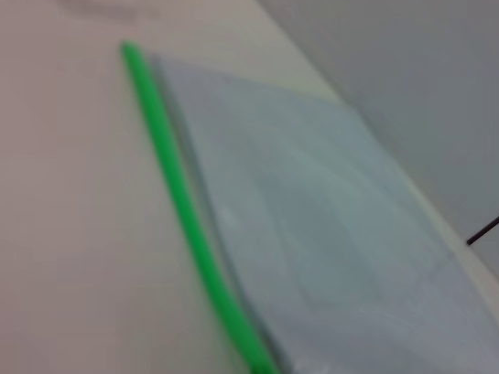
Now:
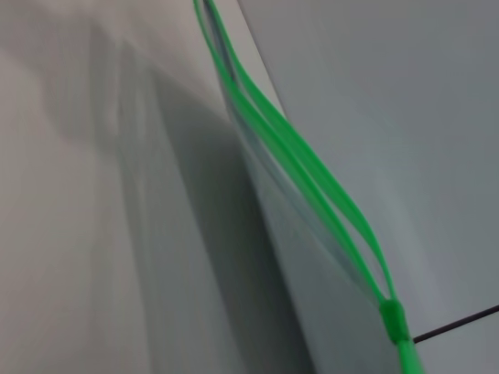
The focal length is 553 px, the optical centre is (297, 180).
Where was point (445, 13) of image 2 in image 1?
out of view
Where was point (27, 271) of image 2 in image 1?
[142, 245]
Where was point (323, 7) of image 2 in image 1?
out of view
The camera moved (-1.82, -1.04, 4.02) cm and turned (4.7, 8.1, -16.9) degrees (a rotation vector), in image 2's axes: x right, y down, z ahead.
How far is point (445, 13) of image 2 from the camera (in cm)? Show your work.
Match in image 1: out of view, so can't triangulate
Estimated depth ≈ 45.1 cm
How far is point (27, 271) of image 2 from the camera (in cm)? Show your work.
Match in image 1: (142, 245)
Lens distortion: small
With the camera's turn undone = (142, 245) rotated by (-4.7, -8.1, 16.9) degrees = (32, 233)
Shift in y = 233 − 271 = -38 px
Pixels from centre = 233 − 180 = 53 px
Depth = (focal length × move down − pixels from centre × move ahead) ÷ shift = (553 × (-1.04) − 53 × 4.02) ÷ (-38) = (-575.12 − 213.06) ÷ (-38) = -788.18 ÷ (-38) = 20.7 cm
